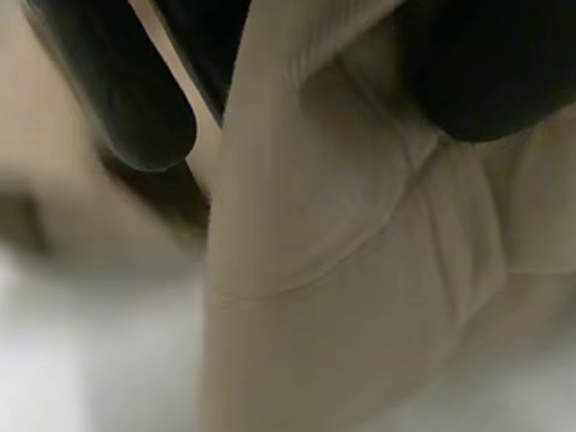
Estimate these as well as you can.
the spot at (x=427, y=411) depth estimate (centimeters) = 27.9
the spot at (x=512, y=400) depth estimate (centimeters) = 27.6
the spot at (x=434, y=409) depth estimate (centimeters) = 27.9
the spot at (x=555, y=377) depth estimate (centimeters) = 28.0
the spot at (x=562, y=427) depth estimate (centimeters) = 26.4
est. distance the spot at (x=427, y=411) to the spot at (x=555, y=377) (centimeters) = 5.3
